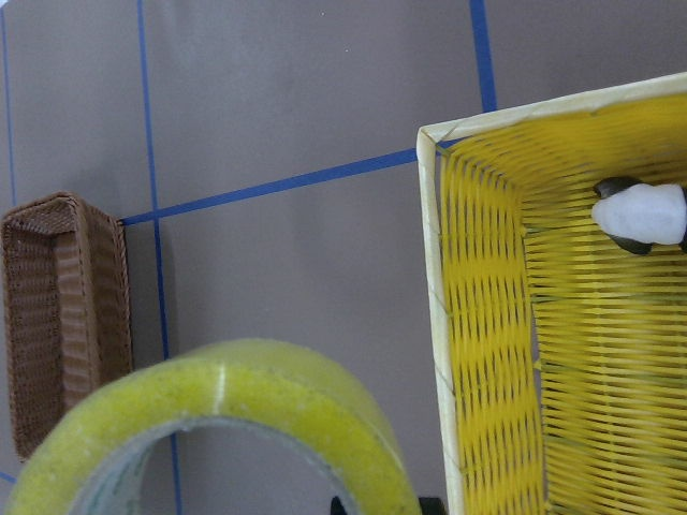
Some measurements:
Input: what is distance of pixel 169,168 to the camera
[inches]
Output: 21.9 inches
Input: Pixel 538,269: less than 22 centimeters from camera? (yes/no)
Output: No
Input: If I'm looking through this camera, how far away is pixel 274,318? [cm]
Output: 46.4 centimeters
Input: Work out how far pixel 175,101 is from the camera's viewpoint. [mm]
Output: 545 millimeters
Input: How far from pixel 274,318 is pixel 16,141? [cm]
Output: 62.6 centimeters
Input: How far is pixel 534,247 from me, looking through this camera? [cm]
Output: 31.7 centimeters
